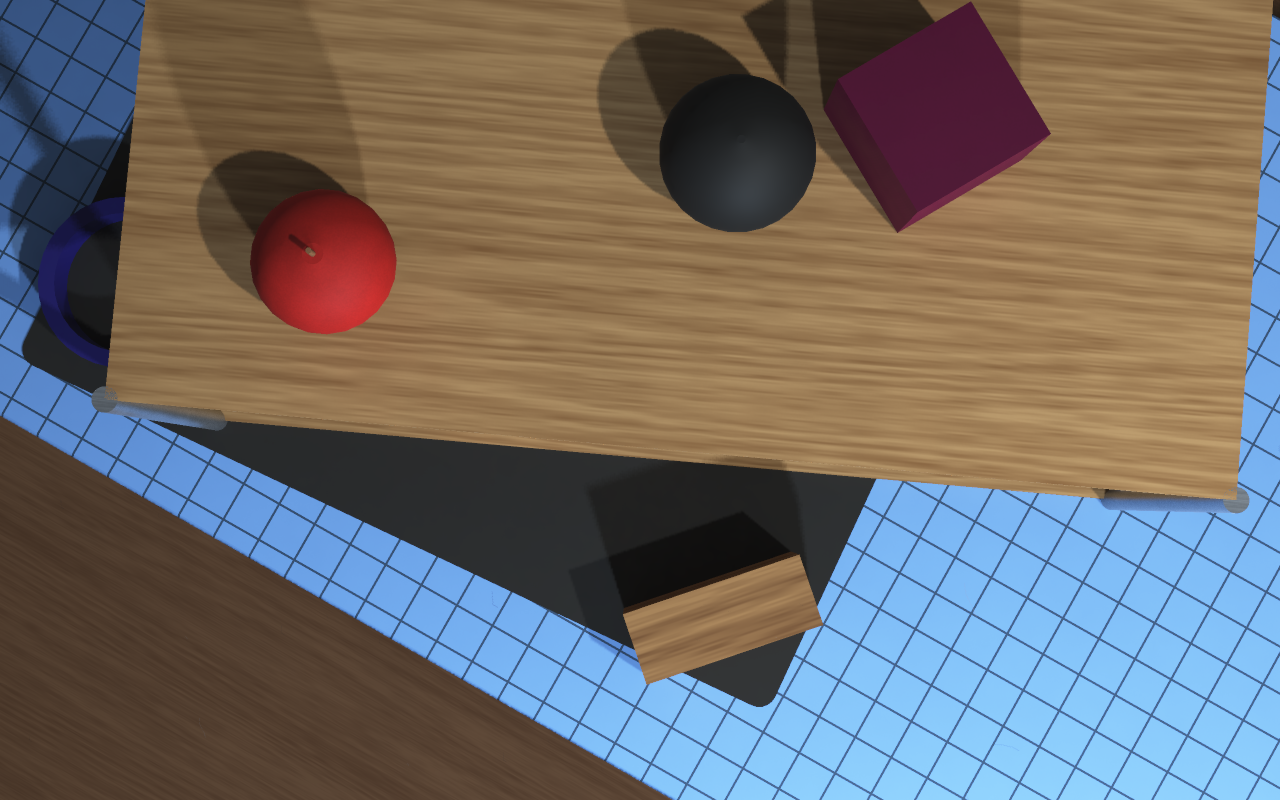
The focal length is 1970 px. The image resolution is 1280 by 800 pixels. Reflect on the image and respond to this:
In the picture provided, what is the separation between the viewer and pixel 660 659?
1.03 meters

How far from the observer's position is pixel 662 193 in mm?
867

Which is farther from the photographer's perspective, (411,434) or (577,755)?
(577,755)

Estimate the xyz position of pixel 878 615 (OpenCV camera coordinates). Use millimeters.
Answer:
(132, 119, 1087)

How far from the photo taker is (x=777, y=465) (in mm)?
1084

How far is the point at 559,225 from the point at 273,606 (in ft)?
3.35

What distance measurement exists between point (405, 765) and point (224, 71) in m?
1.04

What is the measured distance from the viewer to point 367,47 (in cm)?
87.0

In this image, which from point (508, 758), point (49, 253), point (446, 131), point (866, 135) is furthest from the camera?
point (508, 758)

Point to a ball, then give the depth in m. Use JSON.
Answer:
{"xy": [737, 153], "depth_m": 0.801}

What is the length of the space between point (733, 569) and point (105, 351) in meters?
0.36

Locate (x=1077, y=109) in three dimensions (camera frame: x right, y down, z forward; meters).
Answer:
(0.193, -0.128, 0.869)

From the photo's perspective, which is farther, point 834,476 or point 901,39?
point 834,476

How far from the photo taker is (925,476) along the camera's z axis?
1.08m

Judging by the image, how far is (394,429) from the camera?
1085mm

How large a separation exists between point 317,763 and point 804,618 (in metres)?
0.89

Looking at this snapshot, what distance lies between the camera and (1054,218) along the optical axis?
2.842 feet

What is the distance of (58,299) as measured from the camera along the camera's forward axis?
1076 millimetres
